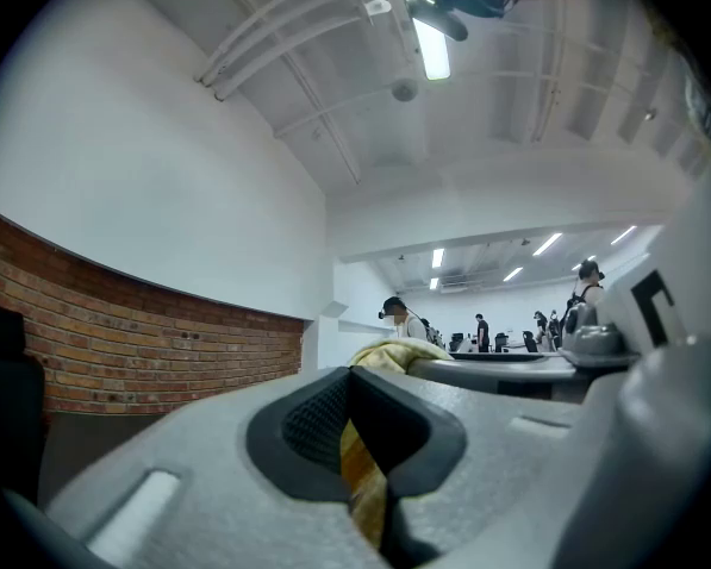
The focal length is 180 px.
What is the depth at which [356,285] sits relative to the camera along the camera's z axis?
10.010 feet

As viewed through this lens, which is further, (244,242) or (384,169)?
(384,169)

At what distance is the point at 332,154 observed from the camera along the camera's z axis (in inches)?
68.25

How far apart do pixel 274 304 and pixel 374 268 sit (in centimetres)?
310.2

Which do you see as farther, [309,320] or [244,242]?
[309,320]

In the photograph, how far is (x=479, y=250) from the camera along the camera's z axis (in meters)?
4.099

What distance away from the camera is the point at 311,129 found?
1415 millimetres

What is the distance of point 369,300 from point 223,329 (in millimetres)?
2892

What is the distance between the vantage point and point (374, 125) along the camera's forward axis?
5.039ft

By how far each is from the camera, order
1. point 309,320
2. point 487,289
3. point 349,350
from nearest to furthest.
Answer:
point 309,320 < point 349,350 < point 487,289

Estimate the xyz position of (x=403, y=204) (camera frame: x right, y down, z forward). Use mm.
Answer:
(545, -916, 1908)

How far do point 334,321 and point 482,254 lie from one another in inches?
176.46

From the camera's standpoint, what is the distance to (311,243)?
1.920m

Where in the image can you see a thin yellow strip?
(362, 486)

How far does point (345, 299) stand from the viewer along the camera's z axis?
211.2 cm

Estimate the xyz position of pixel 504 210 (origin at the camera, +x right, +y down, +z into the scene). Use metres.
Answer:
(1.549, -0.769, 1.477)

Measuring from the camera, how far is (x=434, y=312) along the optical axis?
5.833m

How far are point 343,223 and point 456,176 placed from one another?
146.5cm
